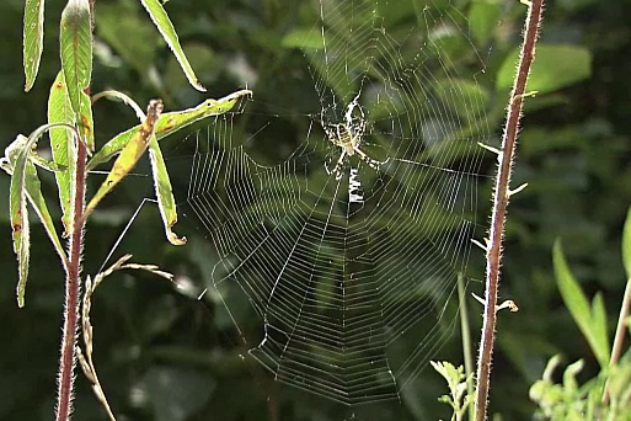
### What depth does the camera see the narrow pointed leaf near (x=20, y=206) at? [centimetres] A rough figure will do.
approximately 74 cm

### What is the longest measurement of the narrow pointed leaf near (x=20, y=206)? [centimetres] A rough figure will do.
approximately 8 cm

